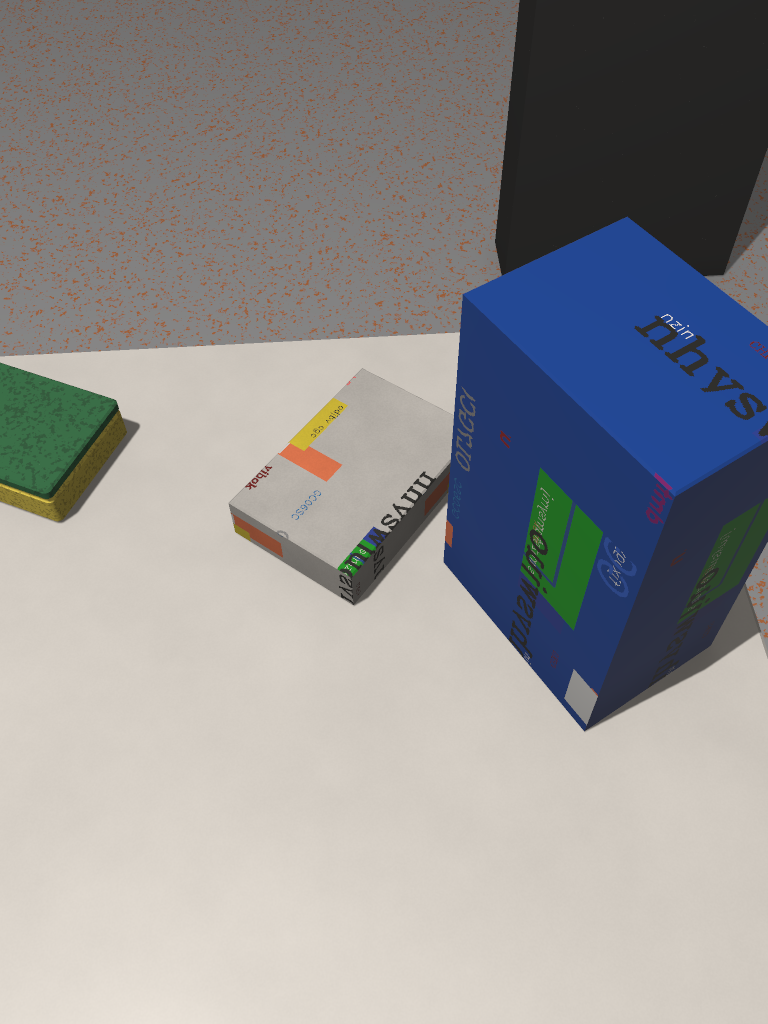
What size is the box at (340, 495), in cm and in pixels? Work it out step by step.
Actual span ≈ 10.1 cm
Edges: (284, 562), (421, 399)
Span in the image = √((421 - 284)² + (562 - 399)²) = 213 px
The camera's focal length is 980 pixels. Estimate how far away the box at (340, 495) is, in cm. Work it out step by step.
Depth = focal length · actual span / span in the image = 980 · 10.1 / 213 = 46.5 cm
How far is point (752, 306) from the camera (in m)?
1.635
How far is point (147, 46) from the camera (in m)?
2.133
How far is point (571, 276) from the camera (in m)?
0.310
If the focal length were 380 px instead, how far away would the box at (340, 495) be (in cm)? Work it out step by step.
Depth = focal length · actual span / span in the image = 380 · 10.1 / 213 = 18.0 cm
